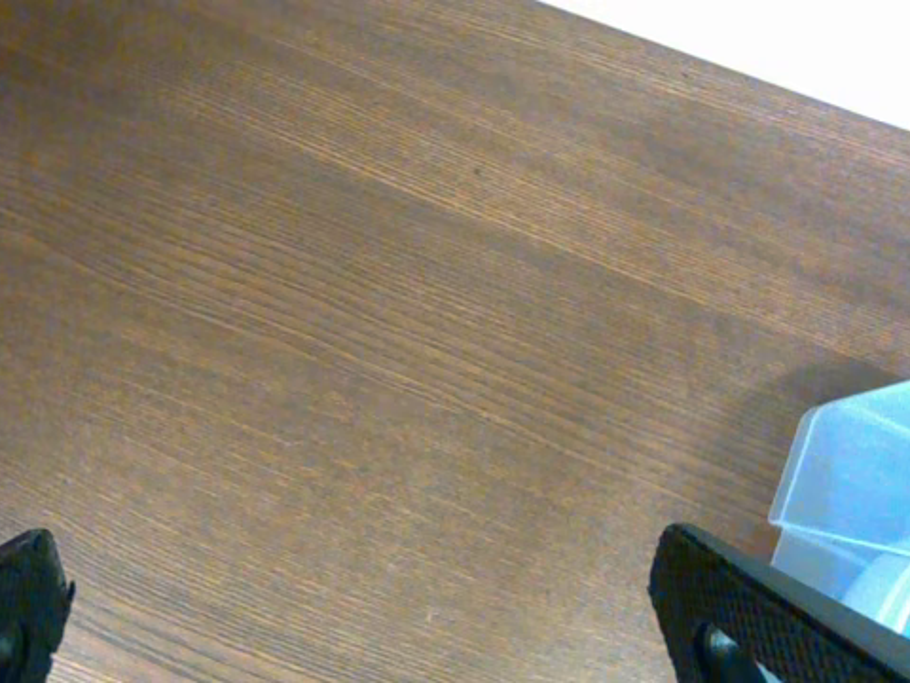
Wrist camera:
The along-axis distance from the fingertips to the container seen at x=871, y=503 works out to 6.6 inches.
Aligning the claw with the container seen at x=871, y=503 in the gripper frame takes 10.0 inches to the right and 5.3 inches down.
